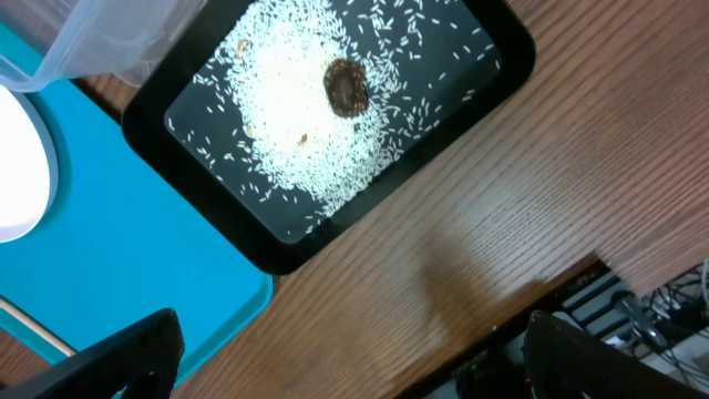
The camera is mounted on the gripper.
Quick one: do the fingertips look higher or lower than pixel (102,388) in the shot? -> higher
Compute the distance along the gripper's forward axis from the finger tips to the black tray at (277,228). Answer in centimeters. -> 22.7
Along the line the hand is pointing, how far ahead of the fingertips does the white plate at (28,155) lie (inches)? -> 9.7
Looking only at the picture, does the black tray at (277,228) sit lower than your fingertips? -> no
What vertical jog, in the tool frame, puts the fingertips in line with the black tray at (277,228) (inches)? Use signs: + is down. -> 3.9
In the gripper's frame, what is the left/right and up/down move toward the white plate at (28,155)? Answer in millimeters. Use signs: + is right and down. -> -306, 32
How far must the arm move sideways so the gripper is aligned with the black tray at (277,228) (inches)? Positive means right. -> -2.8
